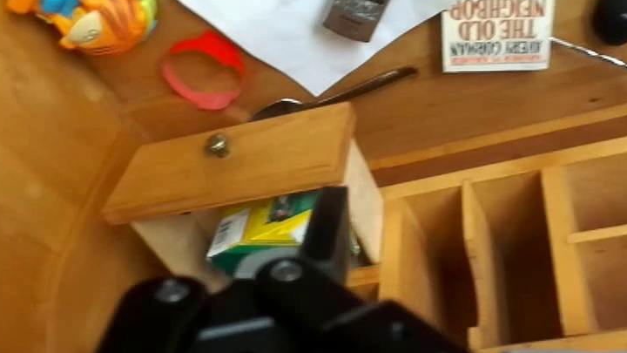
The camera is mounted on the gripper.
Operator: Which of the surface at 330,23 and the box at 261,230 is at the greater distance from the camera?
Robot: Between the surface at 330,23 and the box at 261,230, the greater distance from the camera belongs to the surface at 330,23.
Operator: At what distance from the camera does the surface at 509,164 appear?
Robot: From the lens, the surface at 509,164 is about 55.8 cm away.
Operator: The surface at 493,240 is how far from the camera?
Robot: The distance between the lens and the surface at 493,240 is 59.9 cm.
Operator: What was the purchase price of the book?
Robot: The photo cannot show this.
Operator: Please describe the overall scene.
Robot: A black gripper reaches toward an open wooden drawer that holds a yellow and green package. The drawer is beside a set of open wooden compartments. On the wooden surface behind it are a sheet of white paper, a red band, a spoon-like utensil, a colourful toy-like object and a book.
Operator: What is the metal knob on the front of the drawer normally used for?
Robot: Pulling the drawer open.
